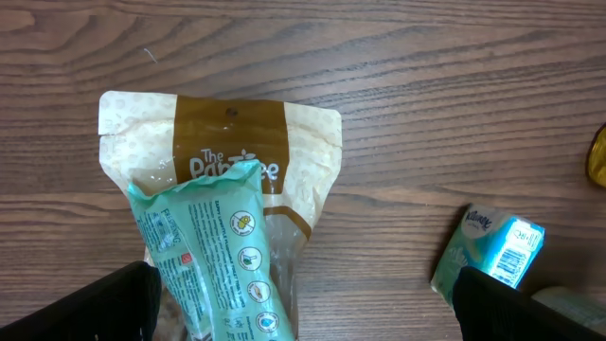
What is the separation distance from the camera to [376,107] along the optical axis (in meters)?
0.23

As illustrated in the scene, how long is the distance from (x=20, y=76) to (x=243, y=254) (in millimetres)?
199

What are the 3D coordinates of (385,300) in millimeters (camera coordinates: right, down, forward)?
(65, 103, 243)

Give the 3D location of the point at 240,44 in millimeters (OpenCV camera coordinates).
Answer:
(-45, -89, 216)

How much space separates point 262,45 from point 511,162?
211 mm

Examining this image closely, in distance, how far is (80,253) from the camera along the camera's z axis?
220 mm

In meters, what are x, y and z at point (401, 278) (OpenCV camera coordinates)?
(0.077, 0.084, 0.243)

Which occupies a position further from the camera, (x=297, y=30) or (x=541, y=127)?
(x=541, y=127)

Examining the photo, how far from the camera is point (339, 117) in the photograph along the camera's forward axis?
22.6 centimetres

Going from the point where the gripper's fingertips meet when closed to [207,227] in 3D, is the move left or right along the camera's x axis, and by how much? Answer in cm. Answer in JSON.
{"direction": "left", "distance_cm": 4.8}

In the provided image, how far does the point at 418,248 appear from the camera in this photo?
0.24 meters

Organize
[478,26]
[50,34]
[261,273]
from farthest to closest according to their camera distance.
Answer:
1. [478,26]
2. [50,34]
3. [261,273]

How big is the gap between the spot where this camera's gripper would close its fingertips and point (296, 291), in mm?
154

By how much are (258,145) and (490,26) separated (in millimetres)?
198

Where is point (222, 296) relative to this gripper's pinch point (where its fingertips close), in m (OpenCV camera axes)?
(-0.043, 0.033, 0.070)

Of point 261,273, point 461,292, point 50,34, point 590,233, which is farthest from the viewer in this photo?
point 590,233

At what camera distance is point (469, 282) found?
8.8cm

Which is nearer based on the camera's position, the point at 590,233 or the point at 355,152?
the point at 355,152

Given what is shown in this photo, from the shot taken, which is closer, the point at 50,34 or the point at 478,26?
the point at 50,34

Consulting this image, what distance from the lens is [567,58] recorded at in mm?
237

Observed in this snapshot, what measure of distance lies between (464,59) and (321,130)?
123mm

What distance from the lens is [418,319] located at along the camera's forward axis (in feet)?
0.81

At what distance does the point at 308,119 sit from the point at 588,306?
0.806ft

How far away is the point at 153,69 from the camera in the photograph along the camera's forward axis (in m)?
0.21

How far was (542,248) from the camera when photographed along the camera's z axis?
0.25 metres

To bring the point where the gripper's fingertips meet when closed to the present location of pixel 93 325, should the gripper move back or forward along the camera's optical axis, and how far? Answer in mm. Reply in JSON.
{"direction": "back", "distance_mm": 26}

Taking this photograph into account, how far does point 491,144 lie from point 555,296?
0.427 feet
